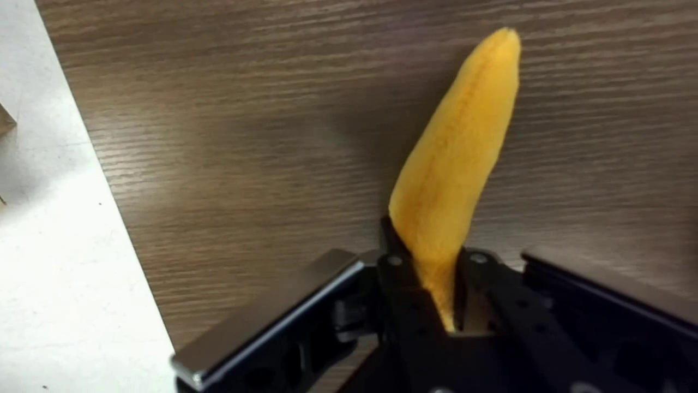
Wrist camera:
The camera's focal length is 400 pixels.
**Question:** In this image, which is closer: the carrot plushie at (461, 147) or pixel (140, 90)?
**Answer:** The carrot plushie at (461, 147)

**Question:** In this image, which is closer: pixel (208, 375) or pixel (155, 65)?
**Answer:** Pixel (208, 375)

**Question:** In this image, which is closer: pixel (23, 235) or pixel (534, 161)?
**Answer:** Pixel (534, 161)

